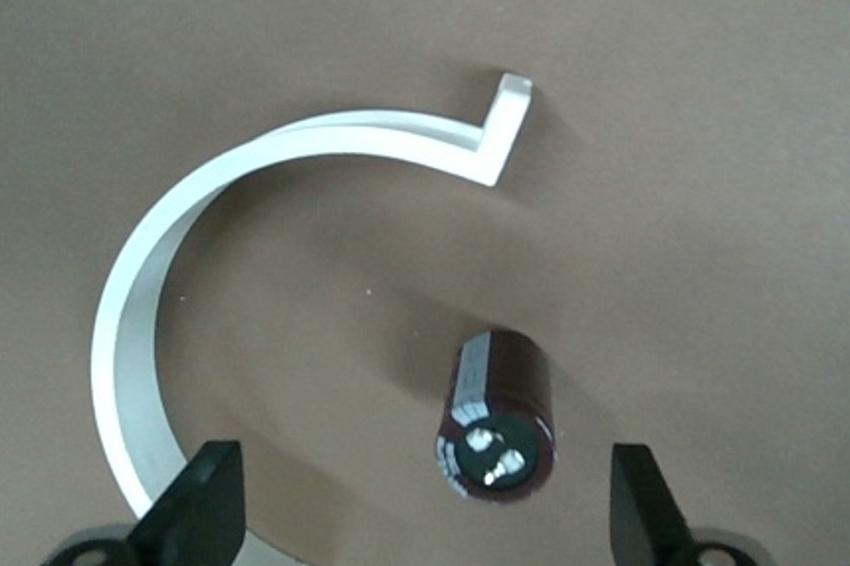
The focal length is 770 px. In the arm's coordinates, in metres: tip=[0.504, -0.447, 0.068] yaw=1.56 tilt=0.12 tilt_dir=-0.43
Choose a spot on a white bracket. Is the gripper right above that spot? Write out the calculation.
White bracket: pixel (129, 321)
Going straight down, the gripper lands at: (437, 440)
Error right in the picture ~ -0.090 m
Error up in the picture ~ 0.021 m
Picture right, in the arm's axes = (cos(yaw), sin(yaw)) = (cos(1.56), sin(1.56)) = (0.011, 1.000)
Picture up, in the arm's axes = (-sin(yaw), cos(yaw)) = (-1.000, 0.011)
Move = error right * picture right + error up * picture up = -0.090 * (0.011, 1.000) + 0.021 * (-1.000, 0.011) = (-0.022, -0.090) m
New position = tip + move = (0.504, -0.447) + (-0.022, -0.090) = (0.482, -0.537) m
Distance to move = sqrt((-0.022)**2 + (-0.090)**2) = 0.093 m
Lined up (within 0.02 m)? 0.093 >= 0.02, so no
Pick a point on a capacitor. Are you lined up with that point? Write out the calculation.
Capacitor: pixel (496, 414)
Going straight down, the gripper lands at: (437, 440)
Error right in the picture ~ 0.015 m
Error up in the picture ~ 0.008 m
Picture right, in the arm's axes = (cos(yaw), sin(yaw)) = (cos(1.56), sin(1.56)) = (0.011, 1.000)
Picture up, in the arm's axes = (-sin(yaw), cos(yaw)) = (-1.000, 0.011)
Move = error right * picture right + error up * picture up = 0.015 * (0.011, 1.000) + 0.008 * (-1.000, 0.011) = (-0.008, 0.015) m
New position = tip + move = (0.504, -0.447) + (-0.008, 0.015) = (0.496, -0.432) m
Distance to move = sqrt((-0.008)**2 + 0.015**2) = 0.017 m
Lined up (within 0.02 m)? 0.017 < 0.02, so yes
